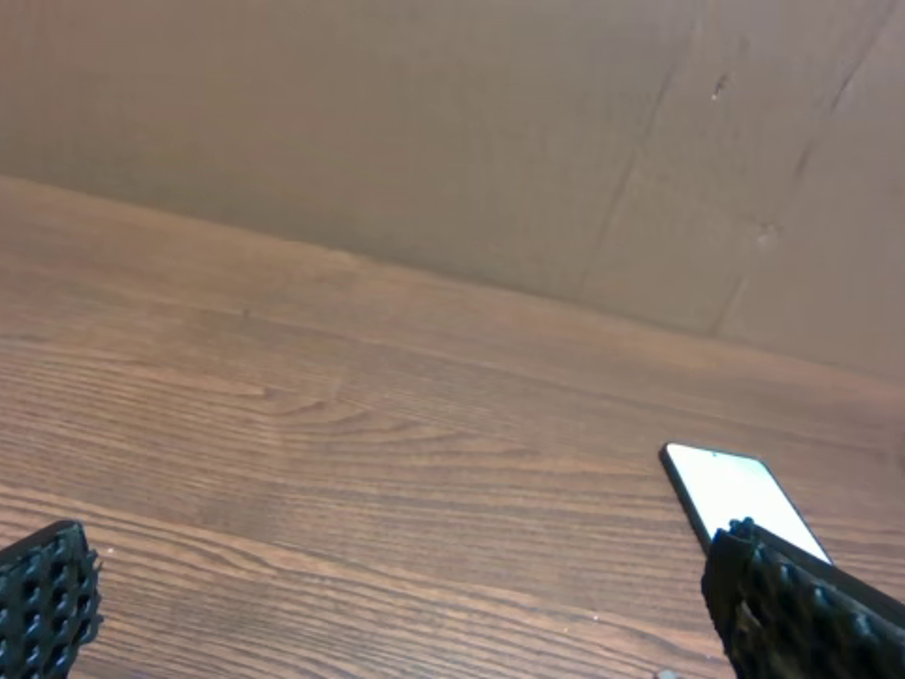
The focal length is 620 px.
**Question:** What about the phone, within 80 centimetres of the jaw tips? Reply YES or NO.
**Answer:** YES

